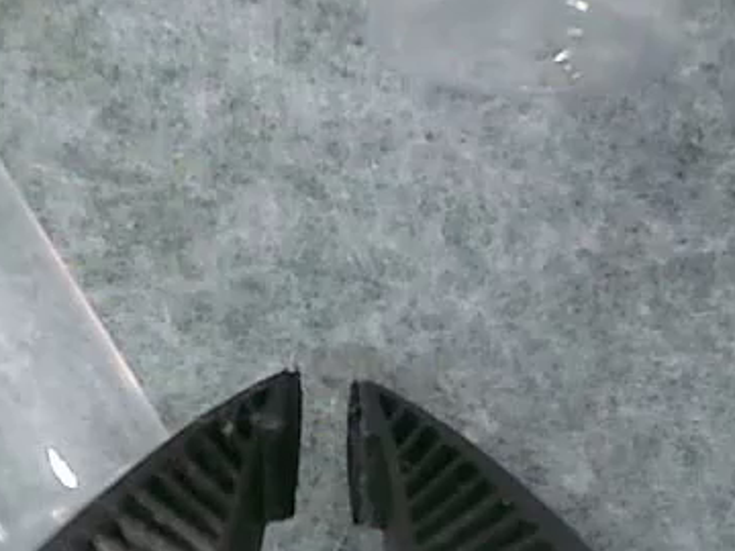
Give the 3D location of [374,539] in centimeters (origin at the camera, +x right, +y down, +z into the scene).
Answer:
(0.1, 3.9, 13.5)

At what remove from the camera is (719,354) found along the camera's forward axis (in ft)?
0.460

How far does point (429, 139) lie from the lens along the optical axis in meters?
0.140

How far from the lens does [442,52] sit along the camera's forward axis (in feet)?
0.462

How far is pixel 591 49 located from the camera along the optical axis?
5.61 inches

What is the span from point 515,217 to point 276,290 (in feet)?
0.125

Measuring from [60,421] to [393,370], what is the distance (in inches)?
1.91

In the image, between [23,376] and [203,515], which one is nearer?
[203,515]

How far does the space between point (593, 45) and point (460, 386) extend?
0.057 m

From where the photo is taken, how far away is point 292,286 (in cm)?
13.8

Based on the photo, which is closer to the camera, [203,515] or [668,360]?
[203,515]

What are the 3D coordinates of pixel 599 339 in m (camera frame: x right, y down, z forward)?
(0.035, 0.010, 0.139)

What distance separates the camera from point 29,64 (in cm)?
13.9

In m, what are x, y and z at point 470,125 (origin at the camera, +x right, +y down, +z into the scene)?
(0.016, -0.023, 0.141)

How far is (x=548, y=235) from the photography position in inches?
5.51

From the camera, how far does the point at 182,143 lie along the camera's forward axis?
13.9 centimetres

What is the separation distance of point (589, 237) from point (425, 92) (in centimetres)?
3.4

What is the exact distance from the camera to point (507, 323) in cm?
13.9

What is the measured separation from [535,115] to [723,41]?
0.033 meters

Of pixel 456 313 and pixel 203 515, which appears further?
pixel 456 313

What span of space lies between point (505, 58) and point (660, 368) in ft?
0.175
